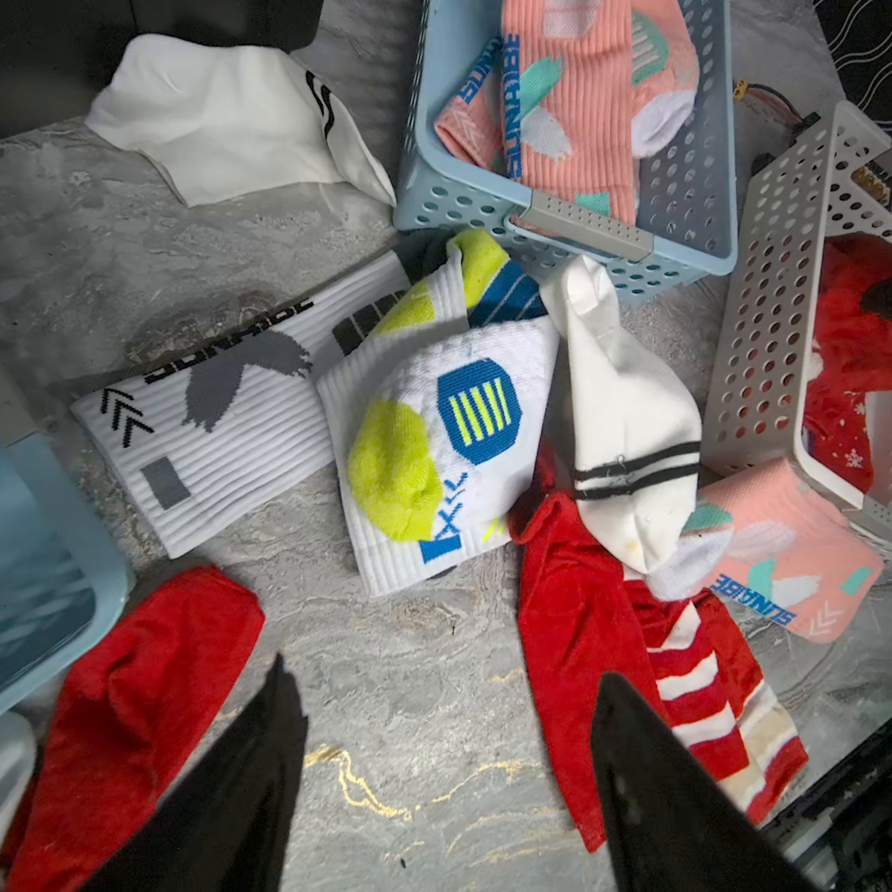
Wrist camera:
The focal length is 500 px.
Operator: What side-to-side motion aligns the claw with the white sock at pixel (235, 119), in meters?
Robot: left by 0.123 meters
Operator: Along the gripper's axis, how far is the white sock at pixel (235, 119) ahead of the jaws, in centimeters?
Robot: about 26.5 centimeters
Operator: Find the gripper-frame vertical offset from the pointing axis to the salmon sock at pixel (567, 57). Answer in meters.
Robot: up by 0.139 meters
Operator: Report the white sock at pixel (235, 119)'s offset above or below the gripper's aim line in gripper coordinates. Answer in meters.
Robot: up by 0.104 meters
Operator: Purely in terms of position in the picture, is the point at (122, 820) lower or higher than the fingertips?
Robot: lower
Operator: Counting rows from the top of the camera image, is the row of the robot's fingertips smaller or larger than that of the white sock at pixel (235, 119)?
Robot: larger
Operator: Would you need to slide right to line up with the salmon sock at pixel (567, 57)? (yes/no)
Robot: yes
